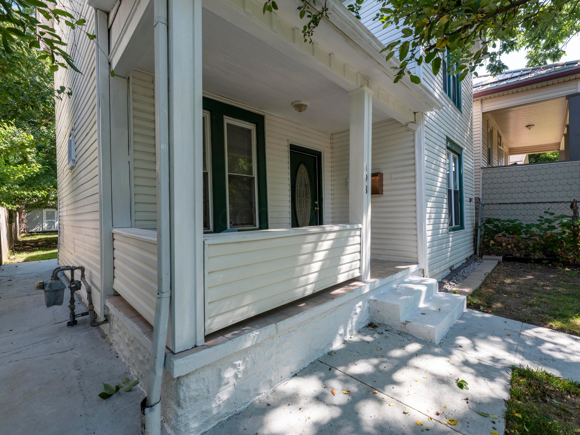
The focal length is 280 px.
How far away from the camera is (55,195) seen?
1232 cm

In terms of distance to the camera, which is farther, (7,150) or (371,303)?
(7,150)

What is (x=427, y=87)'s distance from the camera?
4.68 m

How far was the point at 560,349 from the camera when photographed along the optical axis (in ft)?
9.18

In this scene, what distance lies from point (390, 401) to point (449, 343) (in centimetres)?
127

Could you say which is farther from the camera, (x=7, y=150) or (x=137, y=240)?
(x=7, y=150)

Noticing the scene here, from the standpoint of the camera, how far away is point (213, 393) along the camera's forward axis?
1806mm

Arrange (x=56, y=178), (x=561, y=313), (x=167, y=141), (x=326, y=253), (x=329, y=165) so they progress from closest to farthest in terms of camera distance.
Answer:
(x=167, y=141), (x=326, y=253), (x=561, y=313), (x=329, y=165), (x=56, y=178)

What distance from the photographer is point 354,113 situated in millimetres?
3427

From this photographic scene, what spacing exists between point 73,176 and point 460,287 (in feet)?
21.8

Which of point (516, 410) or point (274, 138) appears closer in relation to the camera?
point (516, 410)

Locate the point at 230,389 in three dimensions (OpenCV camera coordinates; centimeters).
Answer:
(-40, 116, 190)

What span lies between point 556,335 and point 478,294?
1.43 m

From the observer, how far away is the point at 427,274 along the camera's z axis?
469 cm

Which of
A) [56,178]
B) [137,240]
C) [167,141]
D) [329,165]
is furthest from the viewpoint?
[56,178]

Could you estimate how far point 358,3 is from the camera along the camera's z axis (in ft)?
9.45

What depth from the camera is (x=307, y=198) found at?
5251mm

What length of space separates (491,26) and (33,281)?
25.2 feet

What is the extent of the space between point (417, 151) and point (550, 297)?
297cm

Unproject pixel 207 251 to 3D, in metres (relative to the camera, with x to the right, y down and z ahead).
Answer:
(-0.54, 0.22, 1.81)

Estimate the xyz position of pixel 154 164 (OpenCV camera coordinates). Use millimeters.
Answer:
(-1455, -565, 2991)

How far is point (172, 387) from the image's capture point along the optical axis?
1.70m

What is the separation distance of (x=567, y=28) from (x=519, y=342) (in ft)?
20.9
